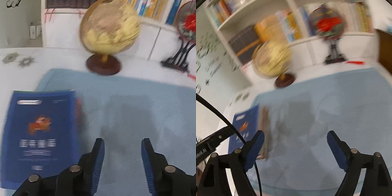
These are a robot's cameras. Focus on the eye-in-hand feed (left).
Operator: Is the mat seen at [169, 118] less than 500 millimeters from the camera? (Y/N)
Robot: Y
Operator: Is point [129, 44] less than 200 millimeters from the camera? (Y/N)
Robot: N
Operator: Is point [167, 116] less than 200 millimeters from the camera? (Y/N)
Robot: N
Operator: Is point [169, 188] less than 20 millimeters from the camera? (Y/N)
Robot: N
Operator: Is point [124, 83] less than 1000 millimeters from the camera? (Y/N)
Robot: Y
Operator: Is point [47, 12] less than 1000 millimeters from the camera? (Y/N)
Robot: Y
